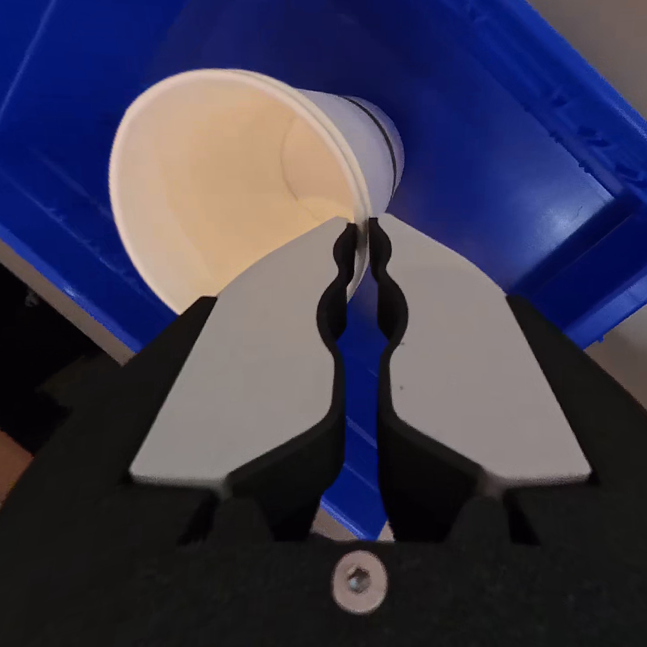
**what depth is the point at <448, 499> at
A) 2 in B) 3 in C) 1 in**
B

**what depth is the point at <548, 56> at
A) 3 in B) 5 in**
B

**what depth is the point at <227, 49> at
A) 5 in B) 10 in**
B

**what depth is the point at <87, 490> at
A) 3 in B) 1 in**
A

